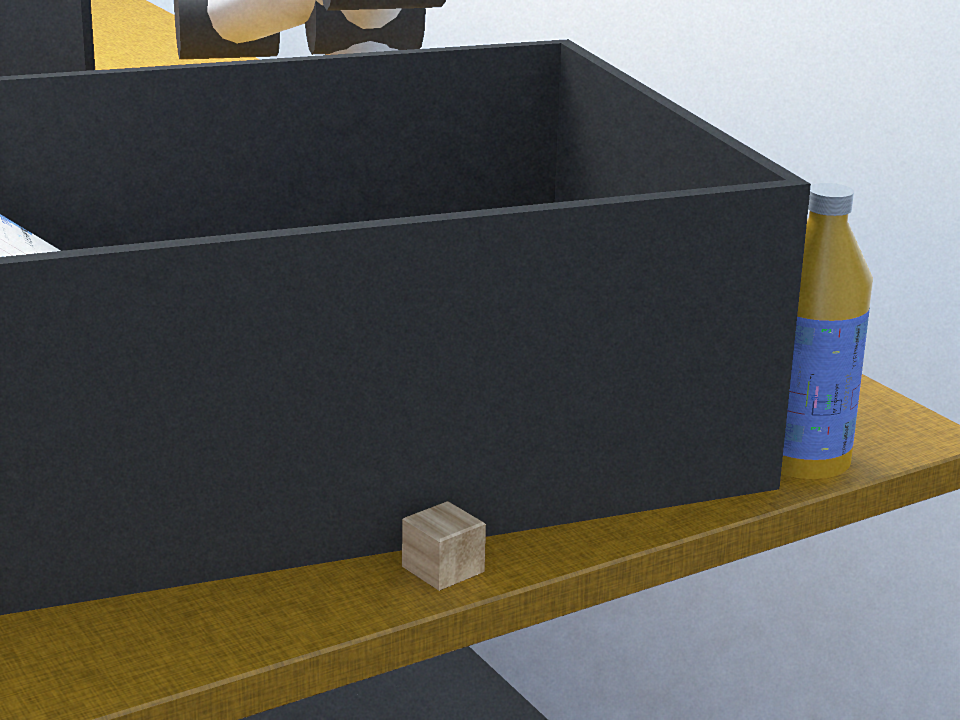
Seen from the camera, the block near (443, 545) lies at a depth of 106.3 cm.
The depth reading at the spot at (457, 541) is 107.0 cm.
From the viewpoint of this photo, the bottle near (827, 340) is 118.1 cm away.
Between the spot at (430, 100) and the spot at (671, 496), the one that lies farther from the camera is the spot at (430, 100).
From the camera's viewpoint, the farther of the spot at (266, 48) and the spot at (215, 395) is the spot at (266, 48).
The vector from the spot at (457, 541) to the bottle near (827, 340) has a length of 29.8 cm.
